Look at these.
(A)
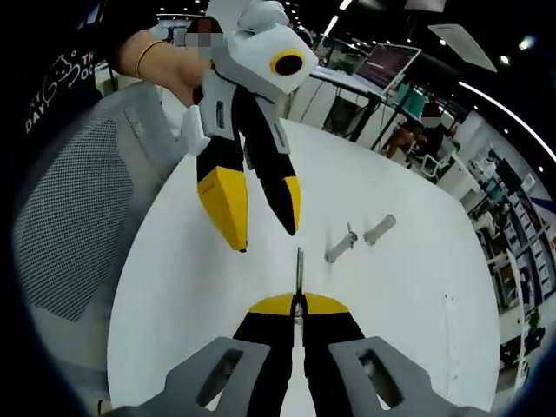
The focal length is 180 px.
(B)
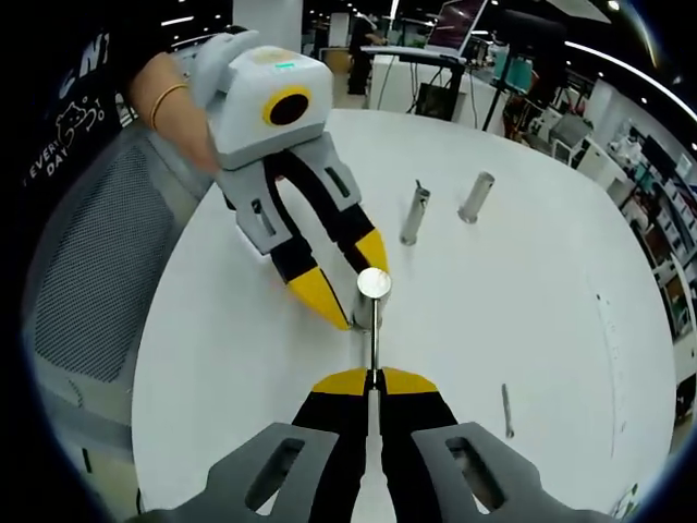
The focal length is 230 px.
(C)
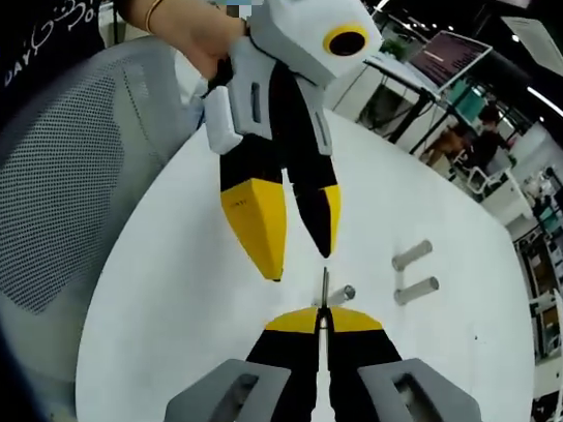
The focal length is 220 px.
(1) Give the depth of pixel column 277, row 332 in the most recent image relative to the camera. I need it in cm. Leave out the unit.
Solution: 8.1
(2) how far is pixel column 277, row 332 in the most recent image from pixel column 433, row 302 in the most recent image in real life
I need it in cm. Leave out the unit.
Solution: 31.7
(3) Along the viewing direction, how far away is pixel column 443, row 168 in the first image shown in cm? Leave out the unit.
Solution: 242.4
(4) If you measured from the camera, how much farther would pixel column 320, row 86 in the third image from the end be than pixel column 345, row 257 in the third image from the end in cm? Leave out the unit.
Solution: 132.3
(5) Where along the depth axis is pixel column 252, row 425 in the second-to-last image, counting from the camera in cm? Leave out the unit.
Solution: 12.8
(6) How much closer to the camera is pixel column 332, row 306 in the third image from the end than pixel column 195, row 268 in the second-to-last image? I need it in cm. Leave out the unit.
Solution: 11.2
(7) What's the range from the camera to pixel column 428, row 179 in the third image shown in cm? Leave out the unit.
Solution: 48.2
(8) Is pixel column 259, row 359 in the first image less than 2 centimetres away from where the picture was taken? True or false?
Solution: false
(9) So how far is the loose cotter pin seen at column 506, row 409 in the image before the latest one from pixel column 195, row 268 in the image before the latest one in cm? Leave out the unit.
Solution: 33.0
